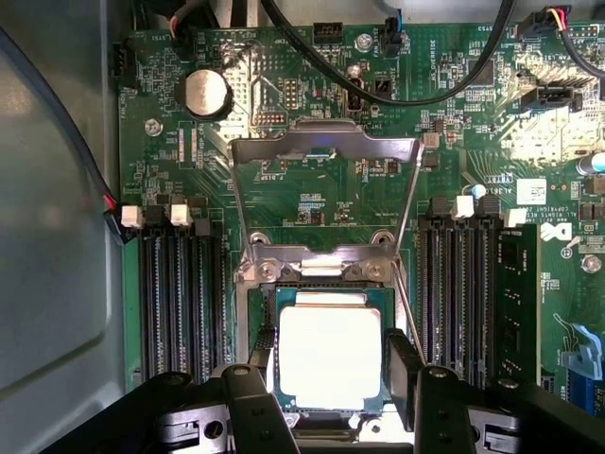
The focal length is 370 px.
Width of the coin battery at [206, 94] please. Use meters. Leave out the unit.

0.023

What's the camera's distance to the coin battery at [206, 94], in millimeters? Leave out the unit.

162

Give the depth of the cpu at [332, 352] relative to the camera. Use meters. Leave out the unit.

0.137

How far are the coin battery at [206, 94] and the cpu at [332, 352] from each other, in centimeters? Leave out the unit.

12.0

